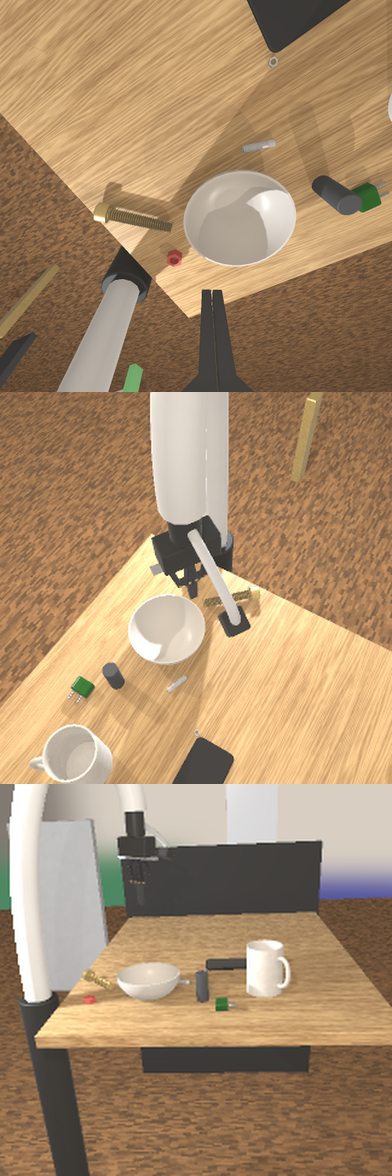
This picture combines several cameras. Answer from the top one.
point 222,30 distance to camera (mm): 245
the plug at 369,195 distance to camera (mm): 303
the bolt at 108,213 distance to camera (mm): 329
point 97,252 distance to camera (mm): 1367
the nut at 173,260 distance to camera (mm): 387
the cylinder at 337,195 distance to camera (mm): 264
